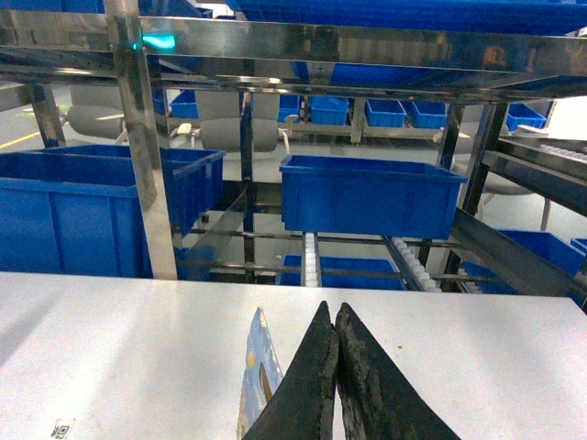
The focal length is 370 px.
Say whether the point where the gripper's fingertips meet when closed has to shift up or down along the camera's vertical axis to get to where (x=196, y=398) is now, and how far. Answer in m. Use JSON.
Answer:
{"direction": "down", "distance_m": 0.159}

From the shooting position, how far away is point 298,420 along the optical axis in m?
0.061

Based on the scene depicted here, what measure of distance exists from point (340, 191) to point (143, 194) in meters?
0.547

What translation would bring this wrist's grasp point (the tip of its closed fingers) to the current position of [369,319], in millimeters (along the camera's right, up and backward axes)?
(85, -105, -403)

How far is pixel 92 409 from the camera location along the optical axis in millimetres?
370

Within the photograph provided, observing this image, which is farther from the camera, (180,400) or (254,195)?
(254,195)

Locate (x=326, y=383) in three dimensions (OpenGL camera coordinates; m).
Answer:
(0.005, -0.030, -0.070)

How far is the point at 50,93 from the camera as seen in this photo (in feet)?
3.763

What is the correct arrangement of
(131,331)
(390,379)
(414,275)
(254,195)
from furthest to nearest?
(254,195)
(414,275)
(131,331)
(390,379)

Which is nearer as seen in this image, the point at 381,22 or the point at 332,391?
the point at 332,391

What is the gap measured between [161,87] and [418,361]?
0.461 meters

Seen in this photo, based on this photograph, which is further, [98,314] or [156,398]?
[98,314]

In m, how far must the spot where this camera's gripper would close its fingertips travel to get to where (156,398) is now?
0.361

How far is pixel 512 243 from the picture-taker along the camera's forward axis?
2.703 ft

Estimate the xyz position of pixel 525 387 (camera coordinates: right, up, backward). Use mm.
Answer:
(254, -183, -413)

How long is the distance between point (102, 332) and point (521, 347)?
1.753ft

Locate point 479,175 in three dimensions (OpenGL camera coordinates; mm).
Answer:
(556, 159, -1139)

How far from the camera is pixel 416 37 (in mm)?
385

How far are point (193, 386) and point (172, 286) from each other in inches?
7.20

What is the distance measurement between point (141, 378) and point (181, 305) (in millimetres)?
121

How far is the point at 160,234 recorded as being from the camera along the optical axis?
1.671 ft

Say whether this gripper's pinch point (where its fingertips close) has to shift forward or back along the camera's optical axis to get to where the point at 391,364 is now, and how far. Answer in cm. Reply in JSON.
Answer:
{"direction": "back", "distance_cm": 2.6}

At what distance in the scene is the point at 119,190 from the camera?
566mm

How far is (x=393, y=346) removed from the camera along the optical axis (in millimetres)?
461

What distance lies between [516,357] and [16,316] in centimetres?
64.4

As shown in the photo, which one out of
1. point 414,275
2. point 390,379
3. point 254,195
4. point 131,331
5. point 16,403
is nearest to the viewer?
point 390,379

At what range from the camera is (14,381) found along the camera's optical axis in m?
0.395
